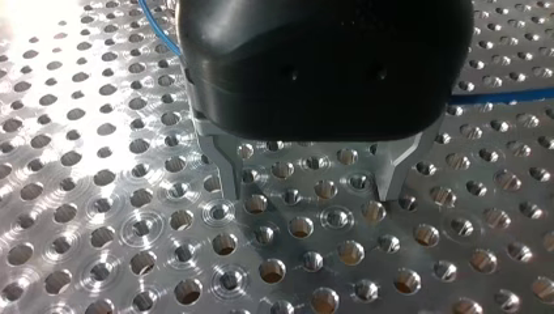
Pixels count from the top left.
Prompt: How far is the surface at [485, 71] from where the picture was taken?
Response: 0.201 meters

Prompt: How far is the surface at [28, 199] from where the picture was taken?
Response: 0.157 meters

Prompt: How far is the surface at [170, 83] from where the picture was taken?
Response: 0.203 meters

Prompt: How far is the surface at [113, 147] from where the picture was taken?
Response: 0.174 meters

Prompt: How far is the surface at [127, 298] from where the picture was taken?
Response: 0.131 meters

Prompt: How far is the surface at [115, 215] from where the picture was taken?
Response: 0.151 meters

